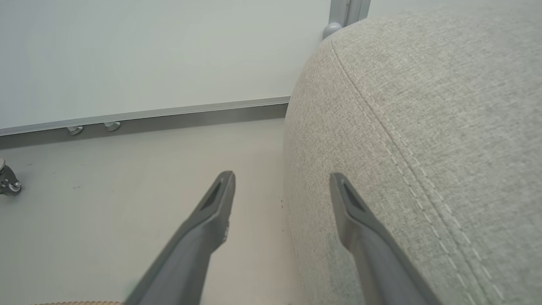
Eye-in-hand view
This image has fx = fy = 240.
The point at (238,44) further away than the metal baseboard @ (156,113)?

No

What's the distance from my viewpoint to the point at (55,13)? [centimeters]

38.9 cm

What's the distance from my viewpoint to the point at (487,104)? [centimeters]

11.0 cm

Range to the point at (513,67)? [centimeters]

12.2 cm

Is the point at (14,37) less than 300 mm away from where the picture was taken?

No

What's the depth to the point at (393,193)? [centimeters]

11.1 cm

